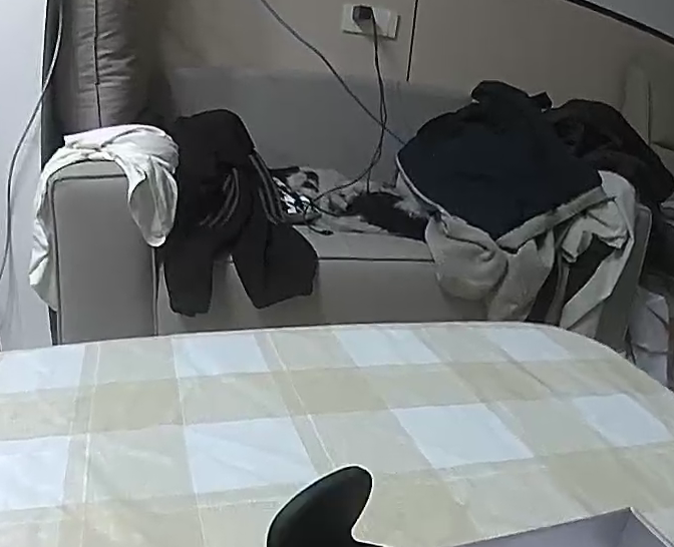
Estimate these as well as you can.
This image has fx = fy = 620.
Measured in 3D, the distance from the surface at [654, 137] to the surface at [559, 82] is 43 cm.
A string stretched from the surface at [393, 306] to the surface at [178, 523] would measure 96 cm.
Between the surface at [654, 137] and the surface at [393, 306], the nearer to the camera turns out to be the surface at [393, 306].
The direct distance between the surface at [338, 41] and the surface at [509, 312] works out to 101 cm.
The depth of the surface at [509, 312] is 127 cm.
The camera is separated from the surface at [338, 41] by 179 cm.
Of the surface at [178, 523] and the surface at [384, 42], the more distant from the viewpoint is the surface at [384, 42].
